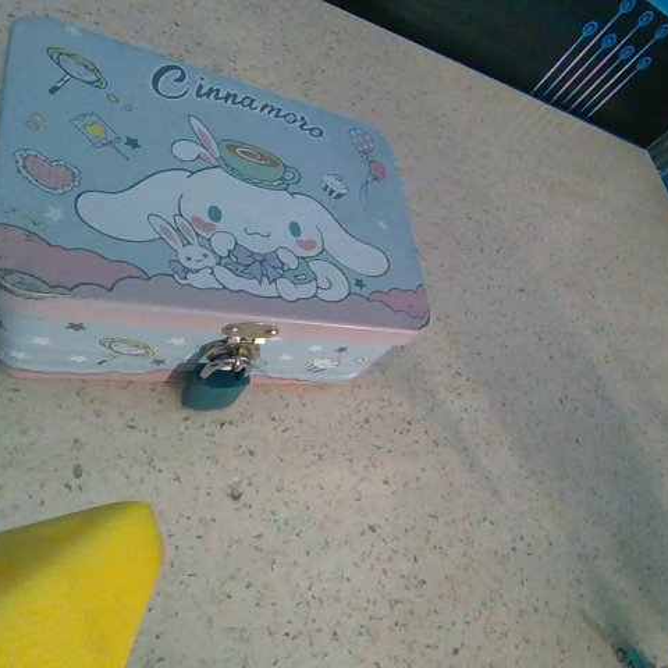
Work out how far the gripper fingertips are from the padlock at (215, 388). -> Distance is 0.169 m.
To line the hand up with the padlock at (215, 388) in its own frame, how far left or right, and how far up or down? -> The sideways and vertical offset from the gripper's axis to the padlock at (215, 388) is 0.092 m to the left and 0.056 m down.
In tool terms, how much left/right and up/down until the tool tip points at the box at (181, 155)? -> Move 0.101 m to the left and 0.037 m up.
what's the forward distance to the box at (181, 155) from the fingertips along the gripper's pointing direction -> 0.161 m more.
